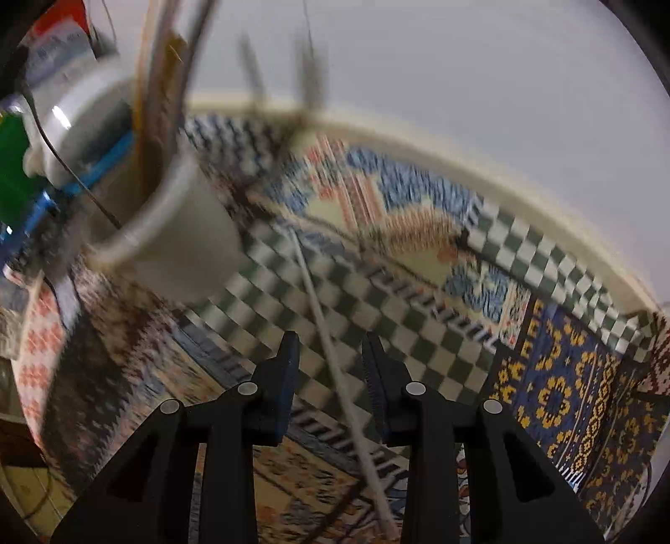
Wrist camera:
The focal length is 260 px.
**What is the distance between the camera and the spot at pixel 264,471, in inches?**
4.9 inches

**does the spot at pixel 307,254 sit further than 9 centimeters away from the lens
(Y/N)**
Y

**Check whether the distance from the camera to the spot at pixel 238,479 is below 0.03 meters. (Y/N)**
N

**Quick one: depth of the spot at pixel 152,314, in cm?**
17.4 centimeters

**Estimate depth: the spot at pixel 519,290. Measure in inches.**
6.0 inches

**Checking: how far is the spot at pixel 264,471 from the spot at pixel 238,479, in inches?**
4.5 inches

